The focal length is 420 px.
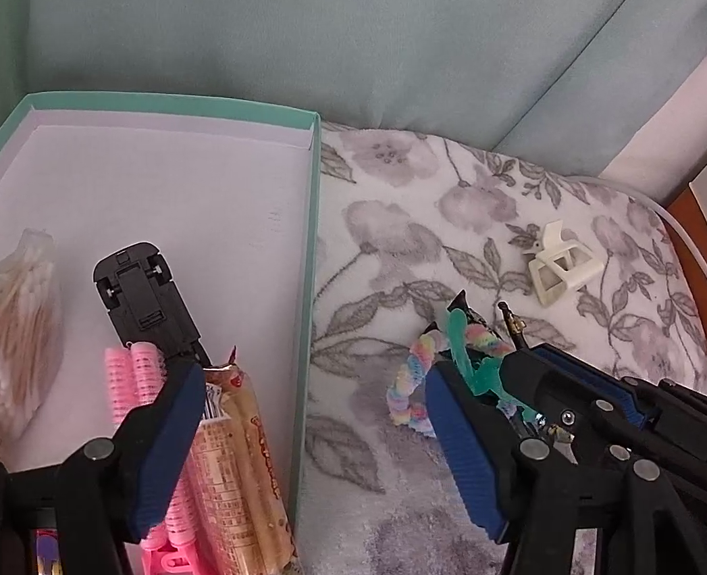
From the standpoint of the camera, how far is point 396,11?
0.731 ft

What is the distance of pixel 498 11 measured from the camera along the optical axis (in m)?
0.21

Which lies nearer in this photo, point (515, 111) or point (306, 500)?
point (306, 500)

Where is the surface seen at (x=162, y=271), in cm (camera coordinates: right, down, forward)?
(-8.4, -0.6, 17.0)

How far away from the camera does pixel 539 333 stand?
0.25m

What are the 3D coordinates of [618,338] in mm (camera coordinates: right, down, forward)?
(202, 41, 268)

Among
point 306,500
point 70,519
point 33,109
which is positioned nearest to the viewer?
point 70,519

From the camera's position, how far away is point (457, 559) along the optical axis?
0.17m

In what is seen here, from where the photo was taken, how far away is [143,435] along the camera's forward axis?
82 mm

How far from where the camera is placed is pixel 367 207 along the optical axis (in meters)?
0.27

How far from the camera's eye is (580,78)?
251 millimetres

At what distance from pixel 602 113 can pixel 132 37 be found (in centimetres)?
36.8

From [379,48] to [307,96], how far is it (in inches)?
2.60

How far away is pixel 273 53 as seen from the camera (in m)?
0.25

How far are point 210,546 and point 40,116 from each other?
1.032ft

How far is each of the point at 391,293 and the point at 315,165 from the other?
90mm

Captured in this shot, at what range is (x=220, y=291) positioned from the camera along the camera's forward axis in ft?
0.70

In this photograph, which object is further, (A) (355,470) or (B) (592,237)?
(B) (592,237)

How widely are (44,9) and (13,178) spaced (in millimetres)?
125

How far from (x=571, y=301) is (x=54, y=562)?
334 mm

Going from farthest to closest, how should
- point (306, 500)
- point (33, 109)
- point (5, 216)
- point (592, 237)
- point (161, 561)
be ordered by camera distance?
point (592, 237) → point (33, 109) → point (5, 216) → point (306, 500) → point (161, 561)

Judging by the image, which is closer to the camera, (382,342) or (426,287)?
(382,342)

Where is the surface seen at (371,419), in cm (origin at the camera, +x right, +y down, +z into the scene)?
(1.0, 6.6, 20.0)
